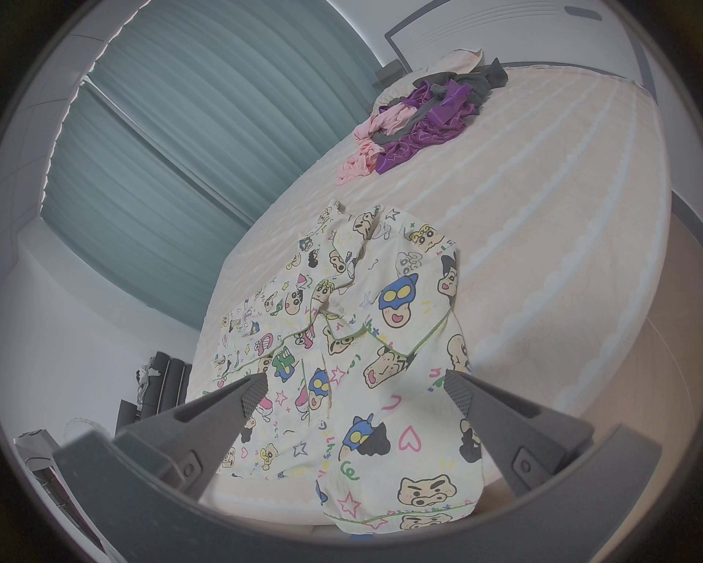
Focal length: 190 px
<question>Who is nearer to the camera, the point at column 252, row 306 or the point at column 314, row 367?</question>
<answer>point at column 314, row 367</answer>
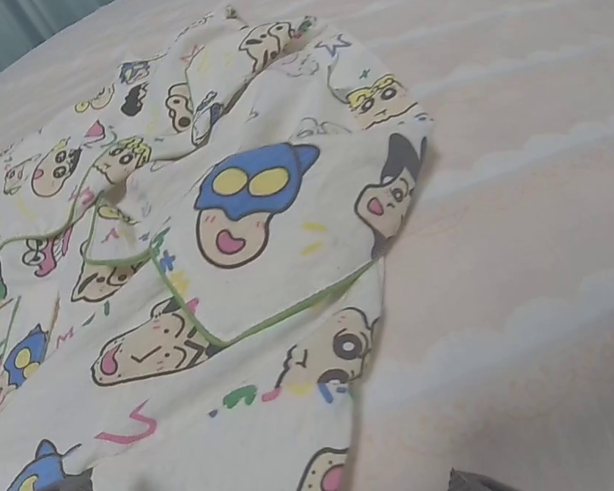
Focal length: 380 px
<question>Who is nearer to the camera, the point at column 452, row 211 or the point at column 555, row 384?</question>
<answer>point at column 555, row 384</answer>
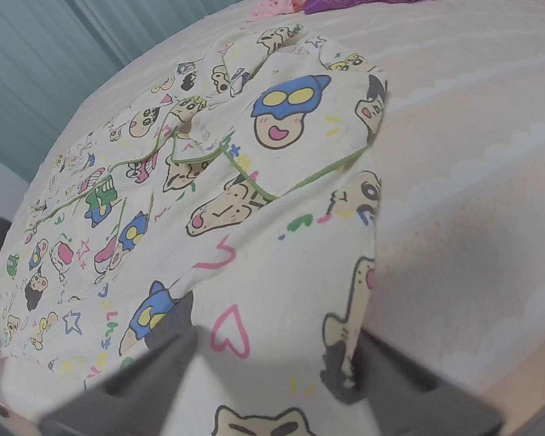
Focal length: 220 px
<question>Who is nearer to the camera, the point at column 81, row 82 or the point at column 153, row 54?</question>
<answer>point at column 153, row 54</answer>
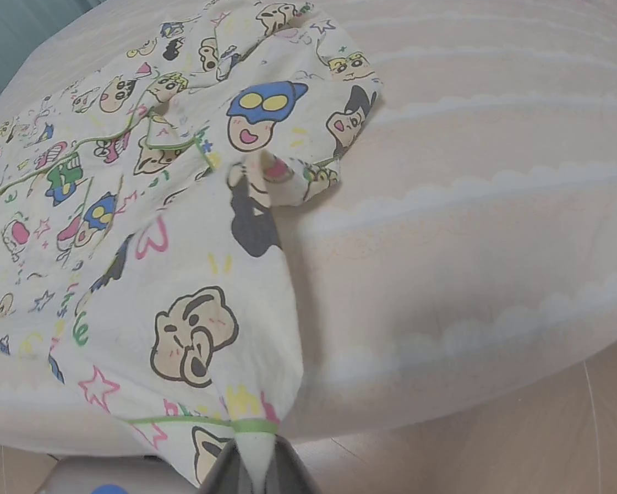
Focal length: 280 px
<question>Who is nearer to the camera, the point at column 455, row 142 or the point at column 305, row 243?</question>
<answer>point at column 305, row 243</answer>
